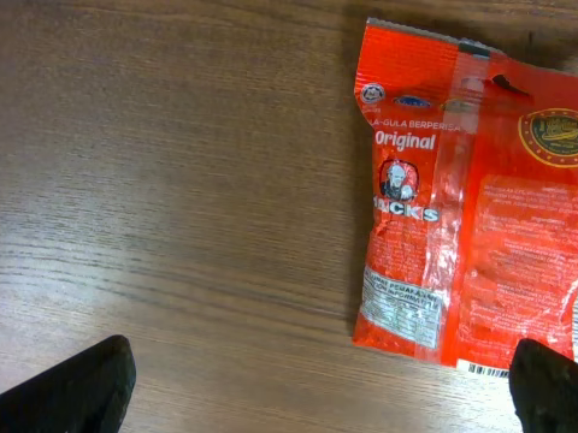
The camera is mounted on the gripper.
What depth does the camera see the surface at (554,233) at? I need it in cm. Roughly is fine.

13 cm

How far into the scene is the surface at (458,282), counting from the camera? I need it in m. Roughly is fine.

0.15 m

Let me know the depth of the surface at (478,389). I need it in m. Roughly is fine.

0.22 m

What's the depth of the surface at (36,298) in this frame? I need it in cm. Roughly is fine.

27 cm

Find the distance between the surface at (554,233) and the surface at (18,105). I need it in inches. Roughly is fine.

10 in

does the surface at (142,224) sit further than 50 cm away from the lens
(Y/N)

N

